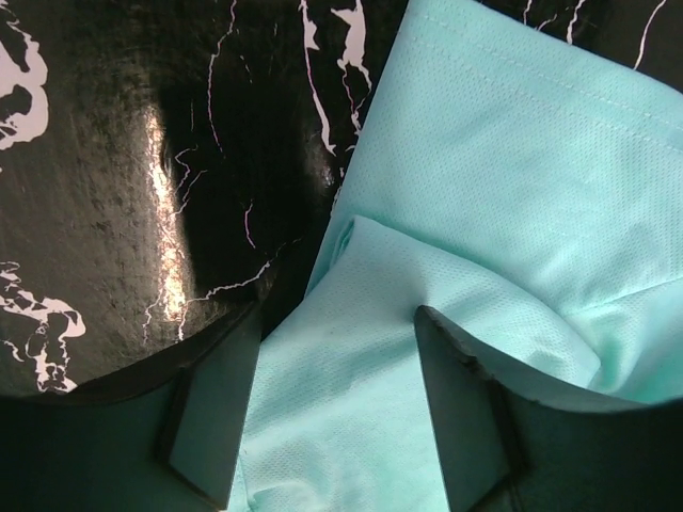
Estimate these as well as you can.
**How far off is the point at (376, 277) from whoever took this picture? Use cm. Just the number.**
14.1

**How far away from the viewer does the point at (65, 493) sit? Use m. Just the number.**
0.051

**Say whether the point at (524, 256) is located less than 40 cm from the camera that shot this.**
yes

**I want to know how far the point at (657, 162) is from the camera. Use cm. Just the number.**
15.0

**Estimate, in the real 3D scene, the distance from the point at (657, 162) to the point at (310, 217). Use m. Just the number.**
0.128

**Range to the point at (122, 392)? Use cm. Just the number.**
6.9

